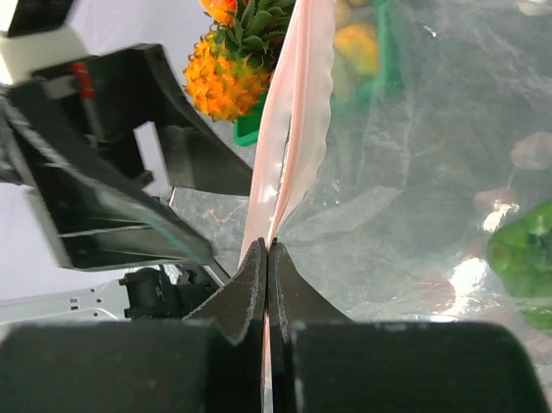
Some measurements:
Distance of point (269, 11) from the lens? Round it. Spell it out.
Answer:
Thirty-nine centimetres.
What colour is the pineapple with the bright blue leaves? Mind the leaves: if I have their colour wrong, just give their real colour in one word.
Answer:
Green
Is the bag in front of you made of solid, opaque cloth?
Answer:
No, it's see-through plastic.
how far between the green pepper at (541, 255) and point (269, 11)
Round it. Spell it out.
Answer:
Thirty-four centimetres.
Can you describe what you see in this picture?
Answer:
Your dark gripper jaws are at the pinkish edge of a clear plastic bag, with a green pepper seen at the right, another black robot gripper at the left, and an orange pineapple beside a green container of yellowish items at the top.
